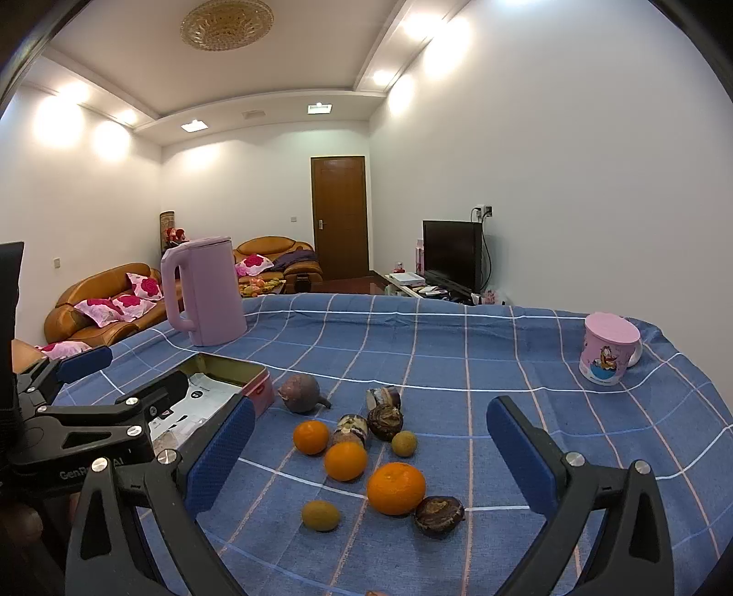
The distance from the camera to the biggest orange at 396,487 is 18.2 centimeters.
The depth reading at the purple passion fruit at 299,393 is 30.6 centimeters.
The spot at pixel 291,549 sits 15.2 centimeters from the camera.
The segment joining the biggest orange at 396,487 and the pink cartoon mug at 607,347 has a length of 34.8 centimeters.
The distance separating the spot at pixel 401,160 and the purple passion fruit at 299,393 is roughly 321.9 centimeters.
